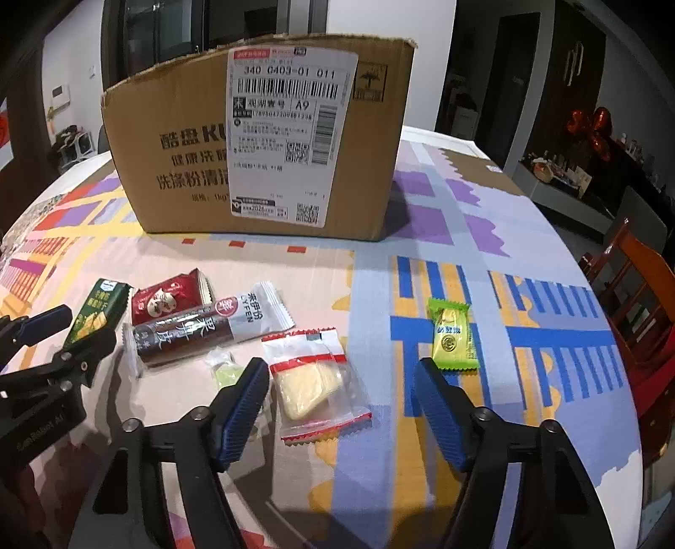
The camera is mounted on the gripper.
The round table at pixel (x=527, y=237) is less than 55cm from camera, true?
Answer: Yes
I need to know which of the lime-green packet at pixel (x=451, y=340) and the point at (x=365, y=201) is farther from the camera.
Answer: point at (x=365, y=201)
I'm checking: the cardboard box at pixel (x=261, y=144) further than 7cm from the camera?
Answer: Yes
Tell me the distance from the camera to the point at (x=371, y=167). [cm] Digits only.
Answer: 15.3
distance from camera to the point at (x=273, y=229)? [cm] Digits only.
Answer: 19.8
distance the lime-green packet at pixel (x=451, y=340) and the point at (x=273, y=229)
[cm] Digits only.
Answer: 15.2
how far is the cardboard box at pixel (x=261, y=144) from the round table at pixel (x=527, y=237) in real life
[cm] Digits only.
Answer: 28.6
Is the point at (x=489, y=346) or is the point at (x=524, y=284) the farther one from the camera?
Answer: point at (x=524, y=284)
